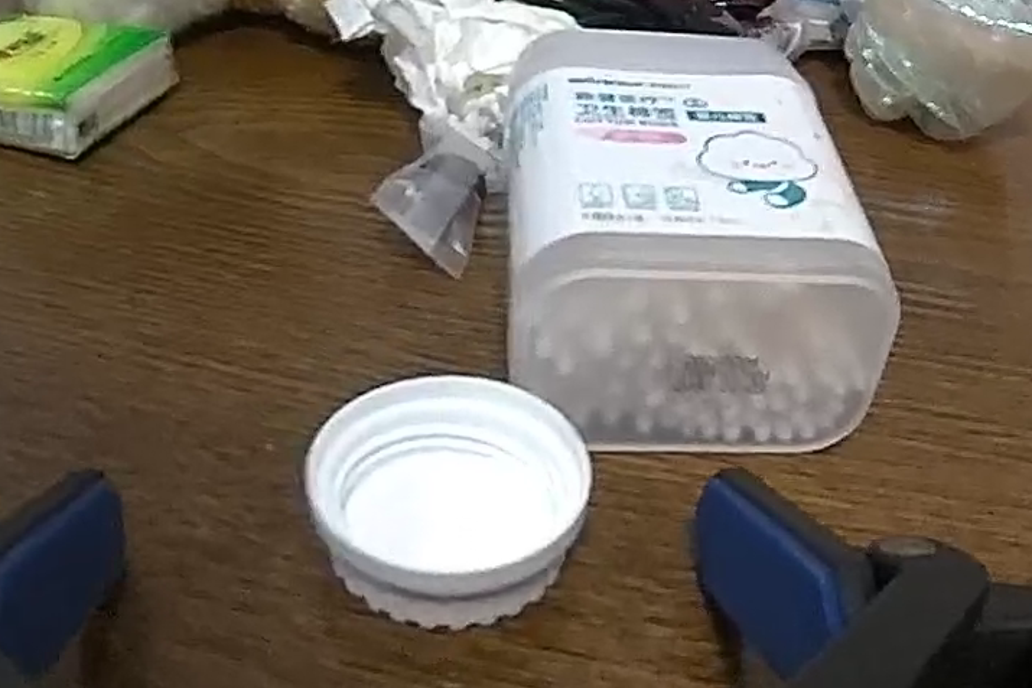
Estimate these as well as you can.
[INFO] grip width for the white cotton bud box: 6.0 centimeters.
[INFO] the white cap @ column 452, row 488 width (real): 4.0 centimeters.
[INFO] distance from the white cotton bud box @ column 700, row 279 to the white cap @ column 452, row 488: 4.9 centimeters.
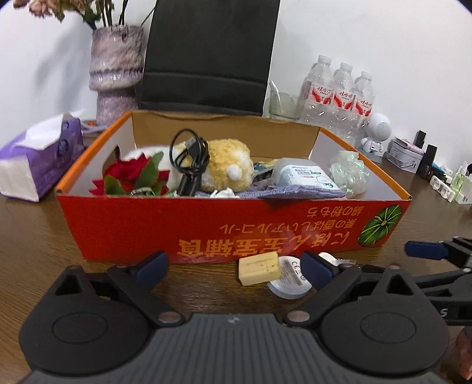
[INFO] the pale yellow block width (real): 3.2 centimeters.
[INFO] distance from the pale yellow block @ column 258, row 268 to the cardboard box @ column 110, row 228: 11.5 centimeters.
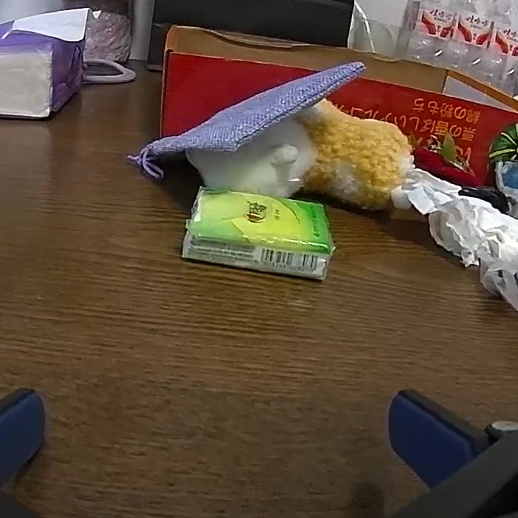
[INFO] distance from the green tissue pack @ column 247, row 230 to the purple cloth @ column 239, row 122: 5.5 centimeters.
